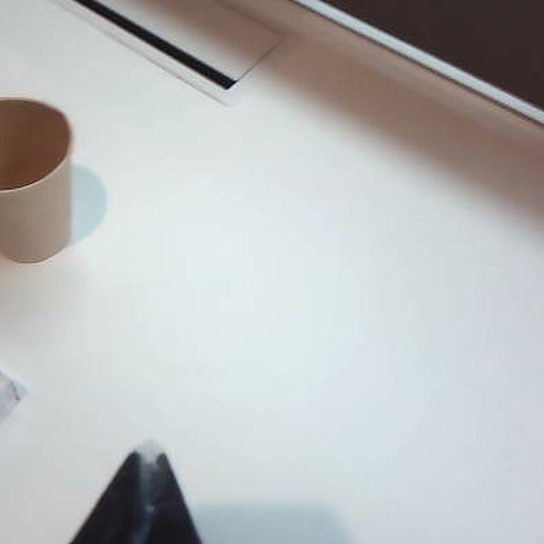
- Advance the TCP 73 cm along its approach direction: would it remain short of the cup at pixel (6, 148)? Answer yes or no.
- no
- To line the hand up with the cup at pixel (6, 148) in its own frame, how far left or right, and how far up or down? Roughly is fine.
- left: 5 in, down: 4 in
